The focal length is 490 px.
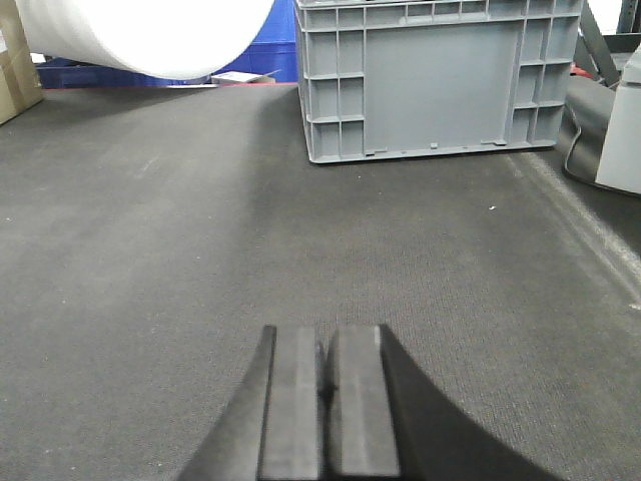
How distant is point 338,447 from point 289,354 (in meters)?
0.025

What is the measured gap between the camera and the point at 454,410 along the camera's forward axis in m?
0.082

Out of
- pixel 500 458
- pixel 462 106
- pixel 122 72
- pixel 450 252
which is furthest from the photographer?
pixel 122 72

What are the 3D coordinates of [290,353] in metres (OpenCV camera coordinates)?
(-0.006, 0.025, 0.098)

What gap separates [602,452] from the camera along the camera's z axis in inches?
12.26

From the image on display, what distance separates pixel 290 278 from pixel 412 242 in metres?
0.146

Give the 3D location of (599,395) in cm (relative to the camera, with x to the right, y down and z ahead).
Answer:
(19.5, 12.0, 35.1)

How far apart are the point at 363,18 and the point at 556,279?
0.421m

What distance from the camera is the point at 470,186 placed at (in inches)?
26.50

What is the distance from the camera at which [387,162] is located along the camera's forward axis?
0.764 meters

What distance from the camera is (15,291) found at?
0.506 meters

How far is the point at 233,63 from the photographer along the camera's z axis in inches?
60.77

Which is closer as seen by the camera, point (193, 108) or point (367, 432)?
point (367, 432)

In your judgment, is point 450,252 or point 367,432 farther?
point 450,252

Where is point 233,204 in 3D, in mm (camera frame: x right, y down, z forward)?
(-116, -26, 665)

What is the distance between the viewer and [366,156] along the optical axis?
0.763 meters

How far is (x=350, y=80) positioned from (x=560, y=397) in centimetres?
50.8

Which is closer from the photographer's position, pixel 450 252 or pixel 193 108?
pixel 450 252

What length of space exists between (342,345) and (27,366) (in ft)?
1.318

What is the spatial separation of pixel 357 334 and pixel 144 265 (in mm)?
480

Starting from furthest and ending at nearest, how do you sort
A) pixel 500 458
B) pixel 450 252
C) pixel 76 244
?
pixel 76 244
pixel 450 252
pixel 500 458

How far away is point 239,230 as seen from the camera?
0.598 metres

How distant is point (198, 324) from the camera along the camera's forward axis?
0.445 meters
